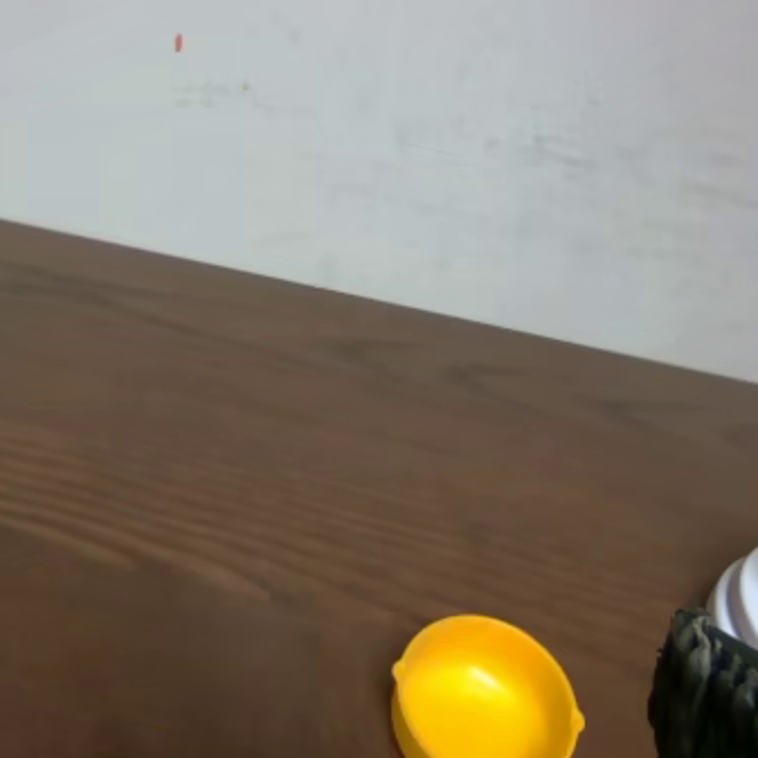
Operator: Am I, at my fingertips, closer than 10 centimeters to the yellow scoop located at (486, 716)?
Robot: No.
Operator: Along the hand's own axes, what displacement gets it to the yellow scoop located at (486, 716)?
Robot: Right: 6.5 centimeters; down: 16.0 centimeters; forward: 13.0 centimeters.
